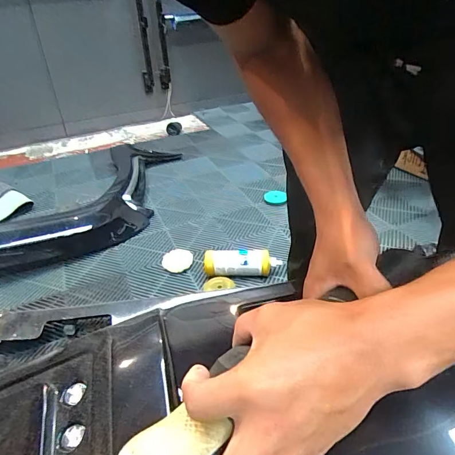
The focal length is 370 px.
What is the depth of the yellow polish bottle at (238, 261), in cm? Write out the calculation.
Edges: (203, 263), (282, 263)
Actual size ≈ 26.1 cm
Size in pixels = 282 − 203 = 79 px
Depth = focal length × actual size / size in pixels = 370 × 26.1 / 79 = 122.2 cm
